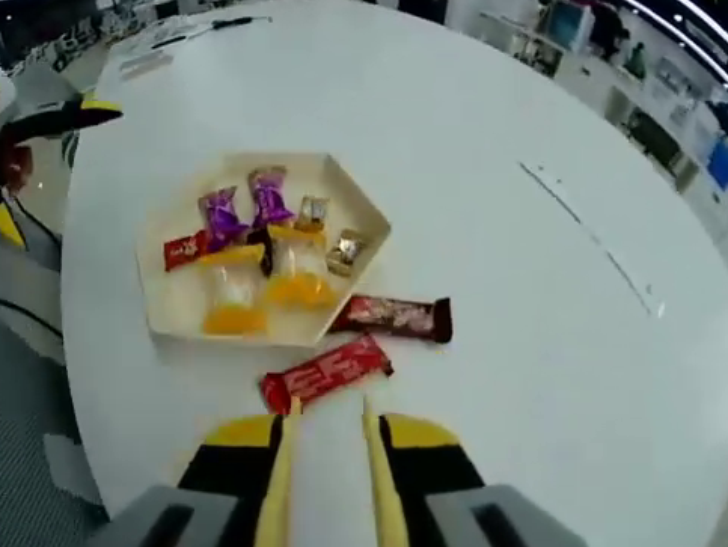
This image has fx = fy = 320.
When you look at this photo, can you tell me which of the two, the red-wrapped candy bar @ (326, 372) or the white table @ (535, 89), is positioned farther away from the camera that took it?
The white table

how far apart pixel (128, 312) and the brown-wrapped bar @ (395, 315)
8.8 in

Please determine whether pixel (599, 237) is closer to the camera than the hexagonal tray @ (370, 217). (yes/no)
No

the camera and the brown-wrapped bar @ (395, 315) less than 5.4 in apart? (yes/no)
No

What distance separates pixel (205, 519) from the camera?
1.7 in

